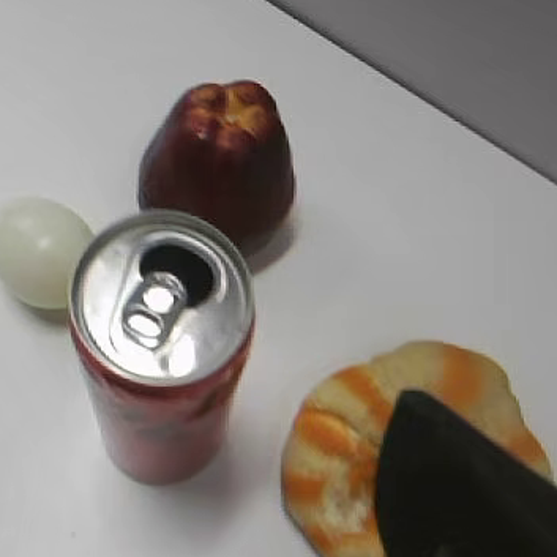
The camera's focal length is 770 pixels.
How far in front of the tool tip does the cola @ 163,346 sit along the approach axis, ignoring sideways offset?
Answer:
~96 mm
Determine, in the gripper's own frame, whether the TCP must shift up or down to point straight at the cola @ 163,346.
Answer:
down
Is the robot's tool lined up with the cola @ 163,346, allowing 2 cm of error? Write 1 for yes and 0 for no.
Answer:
0
